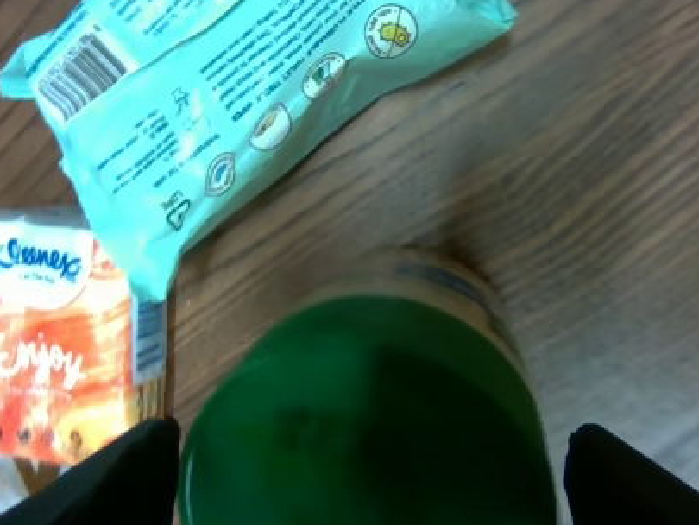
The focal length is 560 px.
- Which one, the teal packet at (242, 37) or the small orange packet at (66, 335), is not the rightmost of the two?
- The small orange packet.
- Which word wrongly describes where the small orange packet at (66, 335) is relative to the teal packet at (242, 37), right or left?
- Right.
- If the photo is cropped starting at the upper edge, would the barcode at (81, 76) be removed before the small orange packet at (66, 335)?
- Yes.
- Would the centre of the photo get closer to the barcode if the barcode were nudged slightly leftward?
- No.
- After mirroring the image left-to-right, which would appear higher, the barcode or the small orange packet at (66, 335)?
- The barcode.
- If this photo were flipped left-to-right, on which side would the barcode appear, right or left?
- Right.
